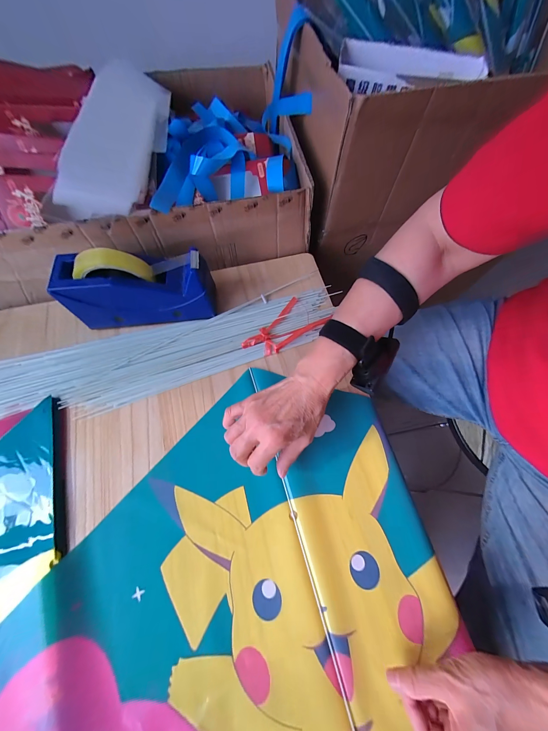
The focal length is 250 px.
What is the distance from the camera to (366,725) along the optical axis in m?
0.25

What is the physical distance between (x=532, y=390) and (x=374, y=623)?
1.090 ft

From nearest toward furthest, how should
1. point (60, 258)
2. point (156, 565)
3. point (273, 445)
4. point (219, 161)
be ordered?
point (273, 445) → point (156, 565) → point (60, 258) → point (219, 161)

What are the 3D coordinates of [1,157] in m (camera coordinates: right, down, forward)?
(-0.398, -0.303, 0.366)

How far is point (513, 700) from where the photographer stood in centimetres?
19.6

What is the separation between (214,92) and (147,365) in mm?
613

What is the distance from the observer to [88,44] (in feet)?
1.50

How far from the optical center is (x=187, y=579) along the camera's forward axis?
29.4 cm

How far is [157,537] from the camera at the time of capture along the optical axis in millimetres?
310

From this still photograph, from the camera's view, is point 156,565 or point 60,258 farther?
point 60,258

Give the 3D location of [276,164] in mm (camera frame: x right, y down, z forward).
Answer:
(5, -330, 414)

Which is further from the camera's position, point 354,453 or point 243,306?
point 243,306

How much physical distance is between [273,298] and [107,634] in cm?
47.4

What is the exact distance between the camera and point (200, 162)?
38.5 centimetres

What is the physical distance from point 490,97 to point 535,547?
0.60 m

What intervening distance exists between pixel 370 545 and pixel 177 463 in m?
0.26

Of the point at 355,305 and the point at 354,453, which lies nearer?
the point at 355,305

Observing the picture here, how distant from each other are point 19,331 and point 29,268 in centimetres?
10.4

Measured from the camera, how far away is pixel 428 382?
1.328 ft

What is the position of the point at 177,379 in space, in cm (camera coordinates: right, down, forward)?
(-14.6, 2.1, 37.8)

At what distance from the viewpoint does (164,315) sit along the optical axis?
391 mm

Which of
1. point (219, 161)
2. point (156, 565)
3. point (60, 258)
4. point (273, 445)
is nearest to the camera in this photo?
point (273, 445)

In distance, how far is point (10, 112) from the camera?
412mm
